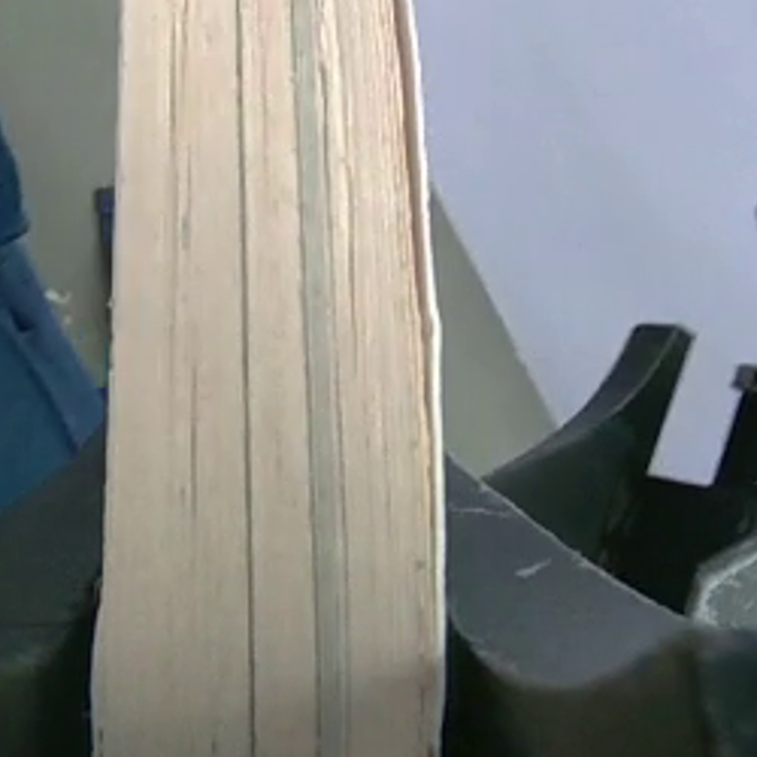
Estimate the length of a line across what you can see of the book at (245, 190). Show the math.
Real size ≈ 2.2 cm
Endpoints: (118, 188), (424, 194)
Size in the image = √((424 - 118)² + (194 - 188)²) = 306 px
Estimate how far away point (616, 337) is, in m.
0.763
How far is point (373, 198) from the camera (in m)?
0.085
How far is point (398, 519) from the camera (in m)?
0.078
